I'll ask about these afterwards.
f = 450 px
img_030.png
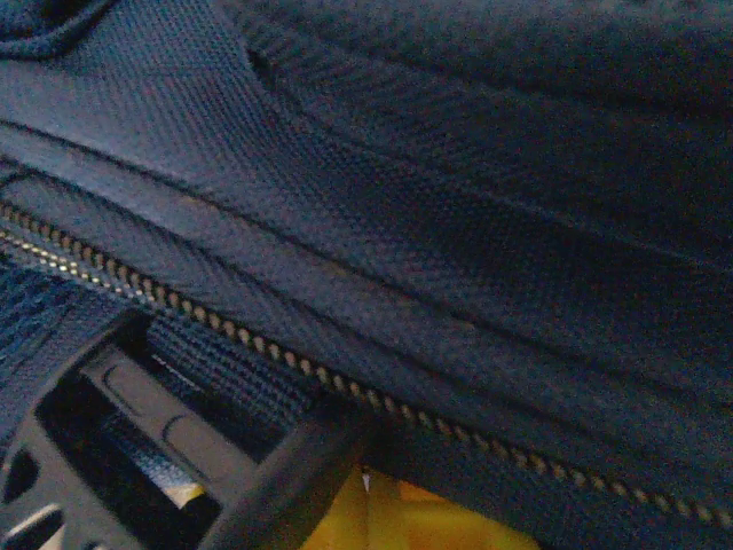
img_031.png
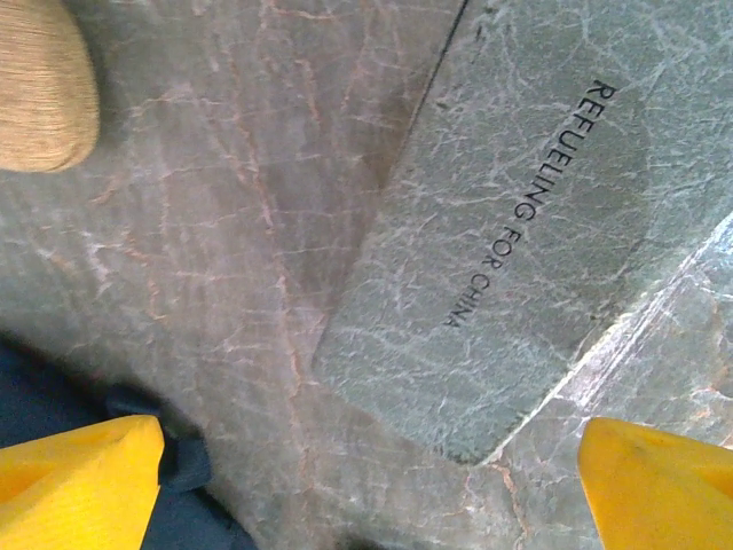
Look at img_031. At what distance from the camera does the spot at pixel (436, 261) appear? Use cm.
11 centimeters

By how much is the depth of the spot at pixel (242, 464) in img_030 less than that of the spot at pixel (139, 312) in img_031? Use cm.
13 centimeters

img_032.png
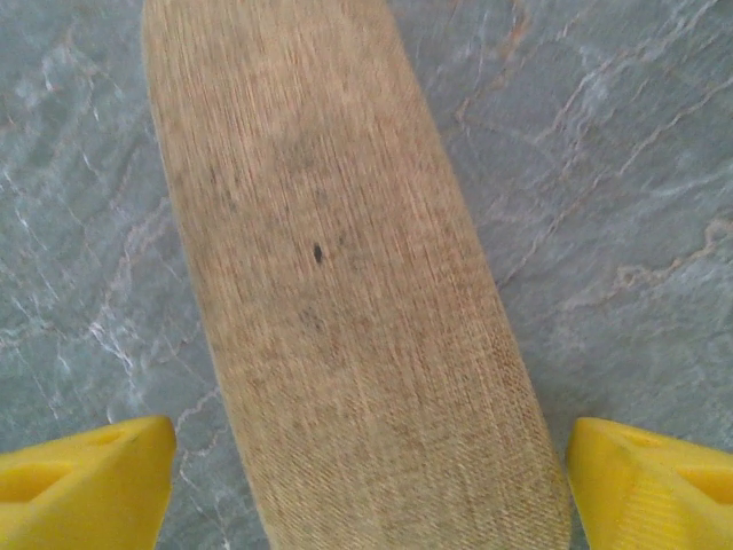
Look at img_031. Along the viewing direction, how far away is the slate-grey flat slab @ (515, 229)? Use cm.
10 centimeters

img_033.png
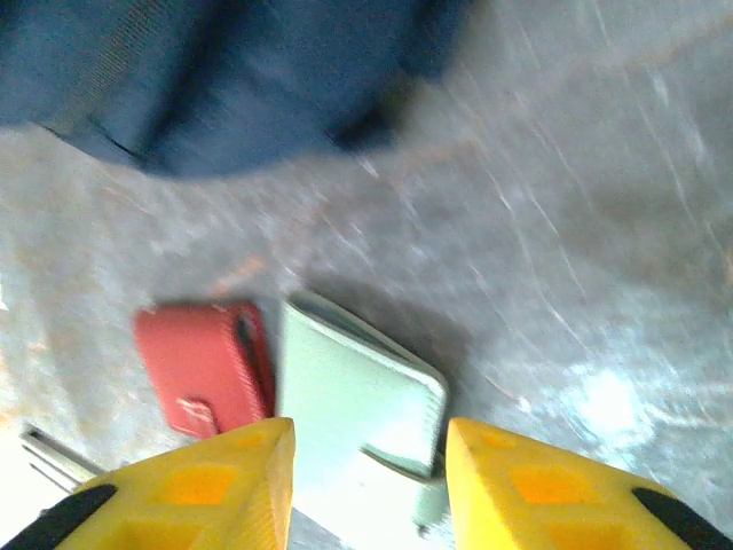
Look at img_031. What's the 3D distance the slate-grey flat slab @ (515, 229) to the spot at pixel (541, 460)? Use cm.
12 centimeters

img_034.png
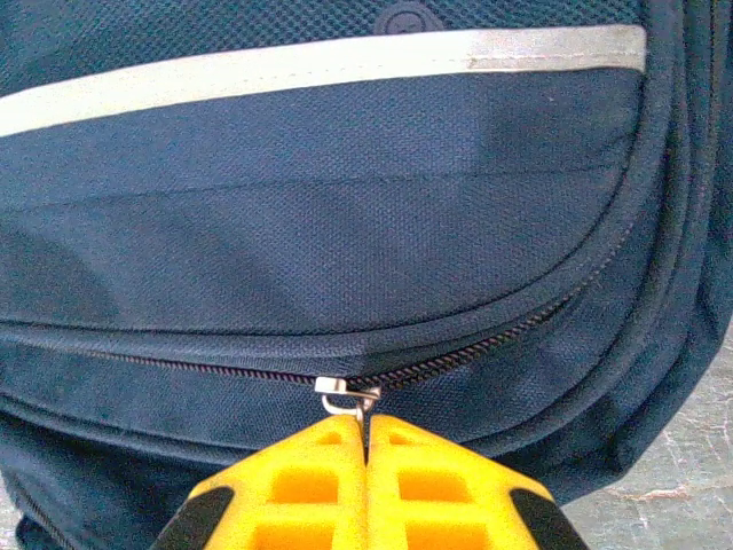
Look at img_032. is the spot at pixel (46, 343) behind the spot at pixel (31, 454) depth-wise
yes

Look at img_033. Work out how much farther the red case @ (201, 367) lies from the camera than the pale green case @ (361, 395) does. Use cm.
6 centimeters

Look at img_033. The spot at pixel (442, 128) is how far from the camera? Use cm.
13 centimeters

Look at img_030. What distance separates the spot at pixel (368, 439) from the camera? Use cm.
8 centimeters

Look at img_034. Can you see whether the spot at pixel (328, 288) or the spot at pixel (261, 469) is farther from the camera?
the spot at pixel (328, 288)

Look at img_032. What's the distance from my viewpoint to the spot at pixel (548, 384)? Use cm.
11 centimeters

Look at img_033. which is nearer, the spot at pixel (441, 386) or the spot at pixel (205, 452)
the spot at pixel (205, 452)

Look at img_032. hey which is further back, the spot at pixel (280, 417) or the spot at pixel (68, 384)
the spot at pixel (68, 384)

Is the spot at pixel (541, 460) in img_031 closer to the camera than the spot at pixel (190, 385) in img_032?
no

